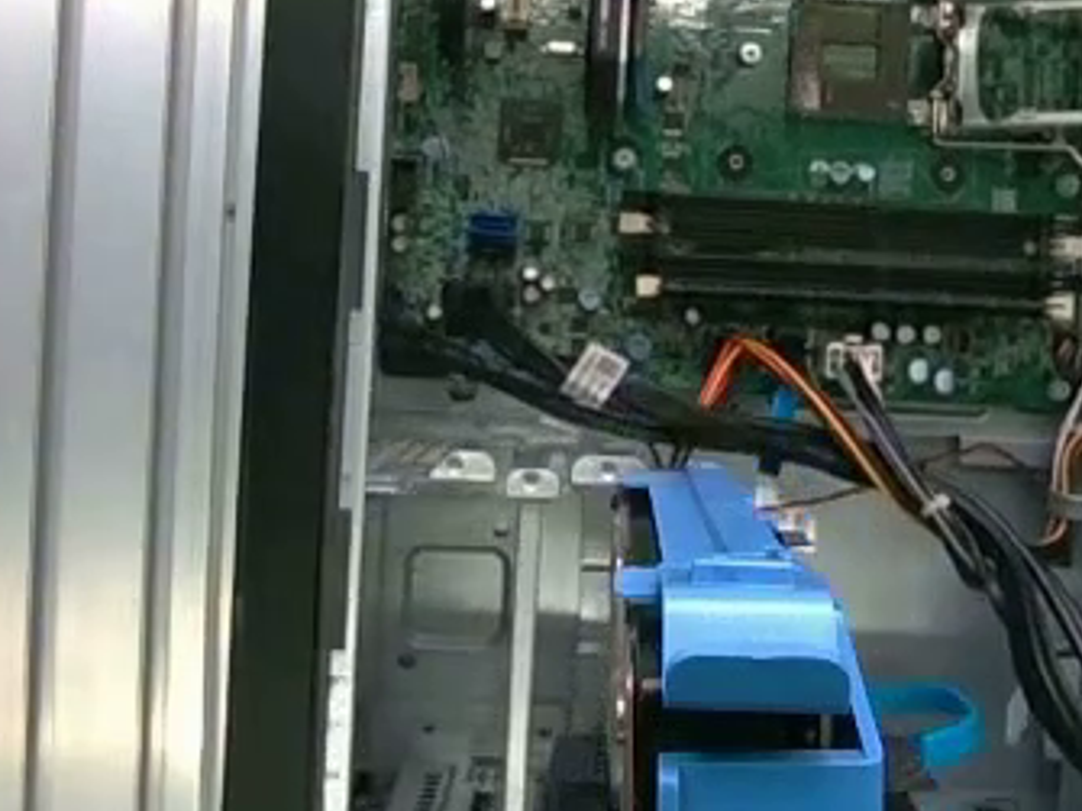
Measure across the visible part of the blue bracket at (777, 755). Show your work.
Physical size ≈ 2.1 cm
Opposite edges: (659, 766), (881, 747)
Size in the image = √((881 - 659)² + (766 - 747)²) = 223 px
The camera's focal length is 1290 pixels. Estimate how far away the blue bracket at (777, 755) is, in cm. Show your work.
Depth = focal length · physical size / size in the image = 1290 · 2.1 / 223 = 12.1 cm
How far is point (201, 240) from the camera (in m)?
0.456
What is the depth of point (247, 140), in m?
0.457
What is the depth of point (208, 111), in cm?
45.7
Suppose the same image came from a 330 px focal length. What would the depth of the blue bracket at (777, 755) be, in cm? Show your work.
Depth = focal length · physical size / size in the image = 330 · 2.1 / 223 = 3.1 cm
